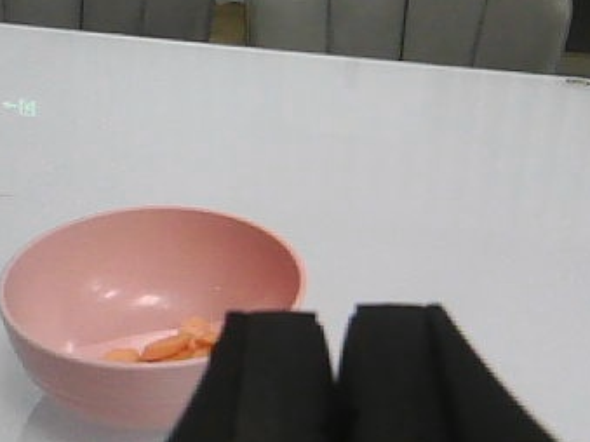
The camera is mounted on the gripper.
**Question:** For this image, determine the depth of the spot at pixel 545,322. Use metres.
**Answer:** 0.49

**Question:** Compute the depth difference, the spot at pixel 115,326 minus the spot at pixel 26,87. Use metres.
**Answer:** -0.34

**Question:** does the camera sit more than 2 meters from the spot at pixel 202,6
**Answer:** no

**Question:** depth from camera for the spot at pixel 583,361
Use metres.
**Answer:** 0.46

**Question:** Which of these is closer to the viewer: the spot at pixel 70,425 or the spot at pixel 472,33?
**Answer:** spot at pixel 70,425

